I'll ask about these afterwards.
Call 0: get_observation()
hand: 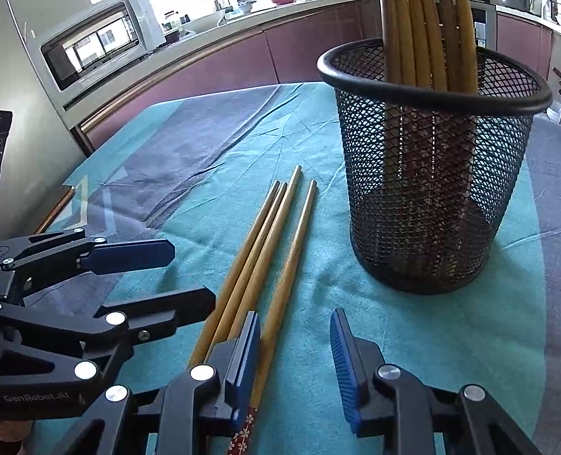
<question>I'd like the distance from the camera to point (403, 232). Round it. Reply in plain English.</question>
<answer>Point (403, 232) lies at roughly 10 cm from the camera.</answer>
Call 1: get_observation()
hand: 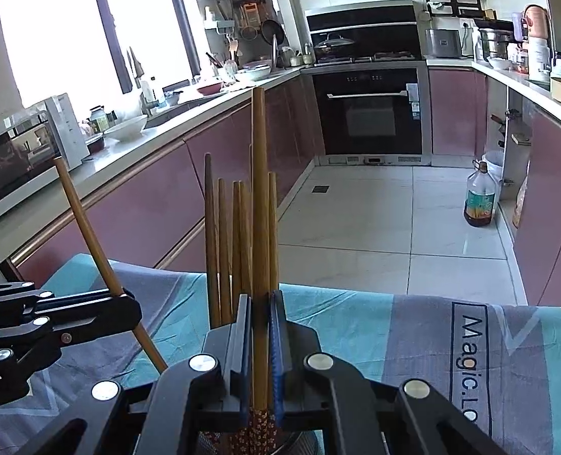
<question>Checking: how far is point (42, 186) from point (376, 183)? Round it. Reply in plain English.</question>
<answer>The actual distance between point (42, 186) and point (376, 183) is close to 179 cm.</answer>
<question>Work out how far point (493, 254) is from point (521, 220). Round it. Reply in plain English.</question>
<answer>The actual distance between point (493, 254) and point (521, 220) is close to 25 cm.</answer>
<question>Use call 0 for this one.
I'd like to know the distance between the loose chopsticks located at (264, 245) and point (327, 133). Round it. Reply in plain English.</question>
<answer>From the loose chopsticks located at (264, 245) to point (327, 133) it is 12 cm.</answer>
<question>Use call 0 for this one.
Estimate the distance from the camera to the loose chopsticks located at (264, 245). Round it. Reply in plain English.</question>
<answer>The camera sees the loose chopsticks located at (264, 245) at a depth of 16 cm.</answer>
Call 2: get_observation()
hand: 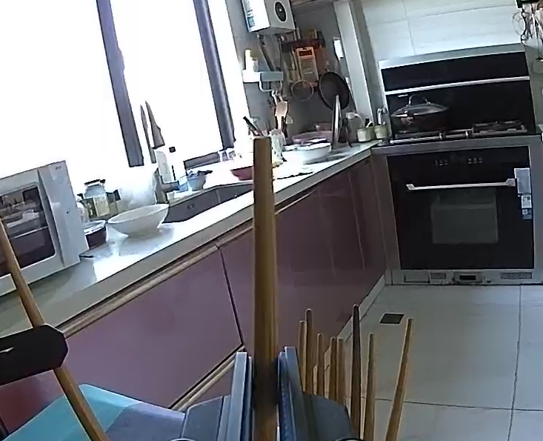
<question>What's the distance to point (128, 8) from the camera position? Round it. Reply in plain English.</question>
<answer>The picture puts point (128, 8) at a depth of 175 cm.</answer>
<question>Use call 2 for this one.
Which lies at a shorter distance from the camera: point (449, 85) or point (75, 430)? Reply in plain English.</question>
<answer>Of the two, point (449, 85) and point (75, 430), the one nearest the camera is point (75, 430).</answer>
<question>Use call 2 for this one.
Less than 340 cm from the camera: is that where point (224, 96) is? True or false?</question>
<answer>true</answer>
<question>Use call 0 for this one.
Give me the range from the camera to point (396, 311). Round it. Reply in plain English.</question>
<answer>Point (396, 311) has a depth from the camera of 12 cm.</answer>
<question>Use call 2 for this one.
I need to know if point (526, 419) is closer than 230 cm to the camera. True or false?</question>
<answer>true</answer>
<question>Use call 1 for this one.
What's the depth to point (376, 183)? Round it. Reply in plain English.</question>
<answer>Along the camera's viewing axis, point (376, 183) is 193 cm out.</answer>
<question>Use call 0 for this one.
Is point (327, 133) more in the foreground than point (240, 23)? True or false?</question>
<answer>true</answer>
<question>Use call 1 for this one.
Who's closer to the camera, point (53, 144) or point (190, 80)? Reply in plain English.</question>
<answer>Of point (53, 144) and point (190, 80), the lower depth value goes to point (53, 144).</answer>
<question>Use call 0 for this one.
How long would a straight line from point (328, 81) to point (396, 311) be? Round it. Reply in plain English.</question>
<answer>Between point (328, 81) and point (396, 311), the distance is 10 cm.</answer>
